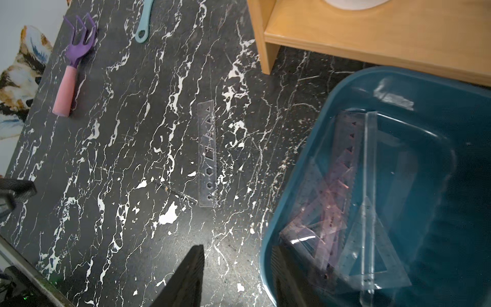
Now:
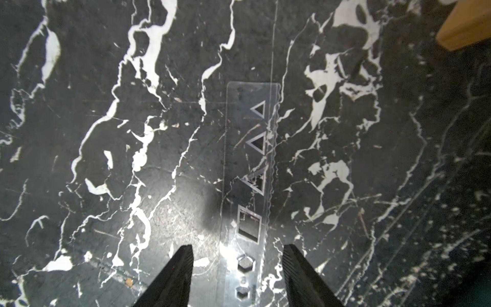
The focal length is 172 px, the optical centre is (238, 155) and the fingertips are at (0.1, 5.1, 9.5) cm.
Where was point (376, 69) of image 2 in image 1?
[245, 87]
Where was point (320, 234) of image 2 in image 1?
[238, 152]
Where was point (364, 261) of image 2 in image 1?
[259, 161]
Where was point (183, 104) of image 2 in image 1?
[184, 114]
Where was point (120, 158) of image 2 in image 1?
[165, 137]
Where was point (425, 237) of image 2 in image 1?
[283, 145]
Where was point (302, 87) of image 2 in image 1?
[222, 99]
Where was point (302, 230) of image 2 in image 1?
[230, 151]
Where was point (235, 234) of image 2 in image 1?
[204, 158]
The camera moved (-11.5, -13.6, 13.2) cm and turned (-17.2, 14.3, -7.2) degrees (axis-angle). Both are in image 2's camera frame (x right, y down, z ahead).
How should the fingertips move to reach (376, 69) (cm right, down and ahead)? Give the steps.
Same point in image 1: (245, 87)
Lens distortion: small
With the camera's turn undone = (245, 87) rotated by (17.2, -14.3, 7.2) degrees = (213, 14)
Disparity in x = 213 - 376 = -163 px
Pixels from centre = 213 - 238 = -25 px
Depth = (focal length * move right - pixels from centre * move ahead) / disparity = (172 * (-11.5) - (-25) * 13.2) / (-163) = (-1978 - (-330)) / (-163) = -1648 / (-163) = 10.1 cm
Right of the camera ≈ 8.1 cm
Down from the camera ≈ -4.7 cm
From the fingertips = (right, down, depth) - fingertips = (8.1, -4.7, 10.1) - (0.1, 5.1, 9.5) = (8.0, -9.8, 0.6) cm
Between the fingers? no
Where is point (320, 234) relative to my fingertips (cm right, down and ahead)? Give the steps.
Same point in image 1: (238, 152)
Lens distortion: small
With the camera's turn undone = (238, 152) rotated by (17.2, -14.3, 7.2) degrees = (197, 94)
Disparity in y = 94 - 234 = -140 px
Pixels from centre = 94 - 155 = -61 px
Depth = (focal length * move down - pixels from centre * move ahead) / disparity = (172 * (-13.6) - (-61) * 13.2) / (-140) = (-2339.2 - (-805.2)) / (-140) = -1534 / (-140) = 11.0 cm
Right of the camera ≈ 5.2 cm
Down from the camera ≈ 4.7 cm
From the fingertips = (right, down, depth) - fingertips = (5.2, 4.7, 11.0) - (0.1, 5.1, 9.5) = (5.1, -0.4, 1.5) cm
Between the fingers? no
